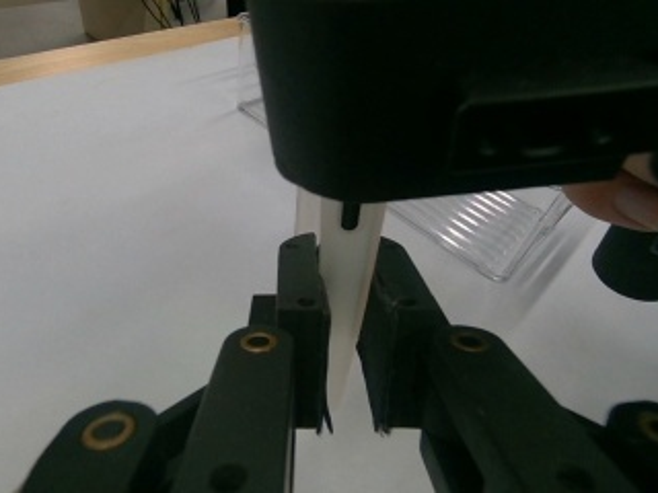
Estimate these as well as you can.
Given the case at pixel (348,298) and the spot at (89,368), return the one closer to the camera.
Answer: The case at pixel (348,298) is closer to the camera.
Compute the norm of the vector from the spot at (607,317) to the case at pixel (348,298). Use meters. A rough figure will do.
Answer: Best guess: 0.24 m.
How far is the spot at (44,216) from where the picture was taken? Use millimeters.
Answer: Roughly 246 mm.
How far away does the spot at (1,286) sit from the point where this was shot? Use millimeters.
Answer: About 208 mm from the camera.
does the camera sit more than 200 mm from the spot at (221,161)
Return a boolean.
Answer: True
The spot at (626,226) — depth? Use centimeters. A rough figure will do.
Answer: Around 12 cm.
